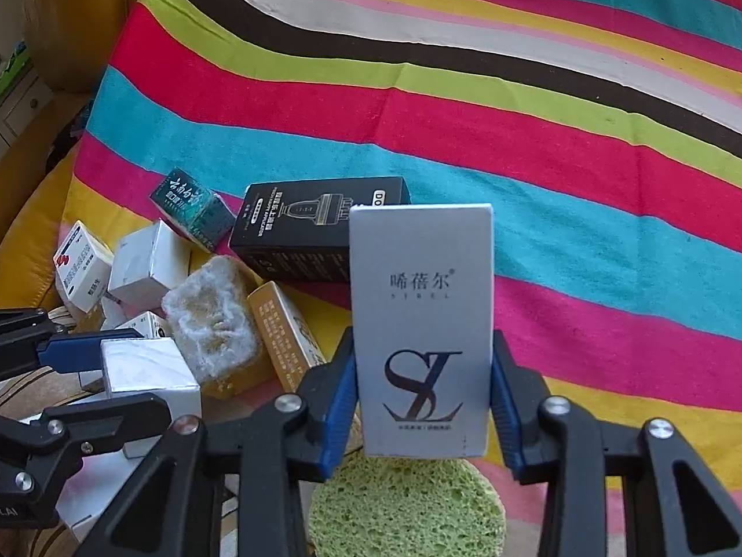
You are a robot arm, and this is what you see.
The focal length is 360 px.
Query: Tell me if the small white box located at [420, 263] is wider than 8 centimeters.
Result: No.
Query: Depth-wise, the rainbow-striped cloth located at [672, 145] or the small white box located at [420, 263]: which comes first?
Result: The small white box.
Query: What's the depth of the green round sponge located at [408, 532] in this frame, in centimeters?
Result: 10.4 centimeters.
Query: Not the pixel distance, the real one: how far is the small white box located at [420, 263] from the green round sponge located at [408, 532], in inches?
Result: 4.2 inches.
